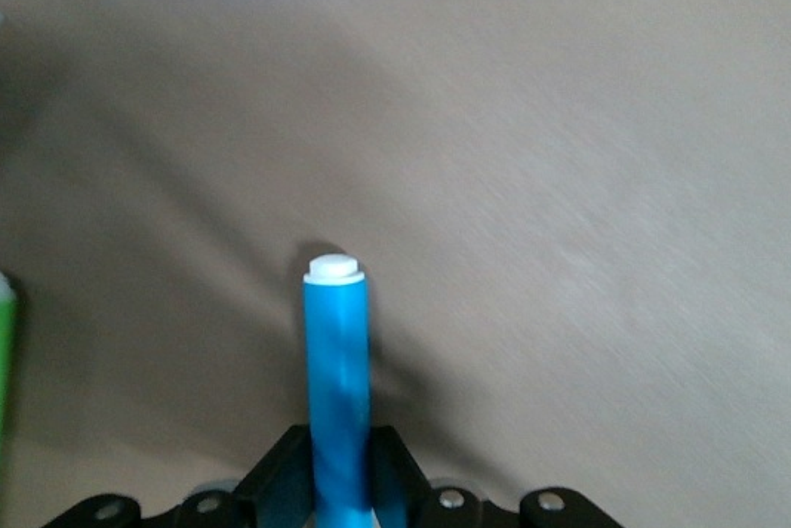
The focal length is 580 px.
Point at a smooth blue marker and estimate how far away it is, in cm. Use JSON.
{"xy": [341, 405], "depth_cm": 13.8}
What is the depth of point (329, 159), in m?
0.141
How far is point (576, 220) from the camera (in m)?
0.145
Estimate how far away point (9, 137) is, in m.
0.137
